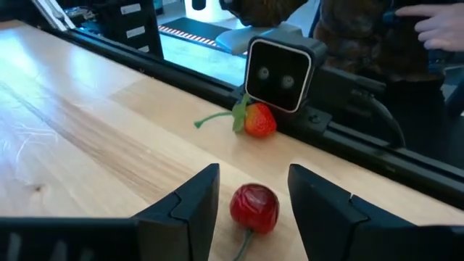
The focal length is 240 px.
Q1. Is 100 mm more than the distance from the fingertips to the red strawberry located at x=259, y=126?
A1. Yes

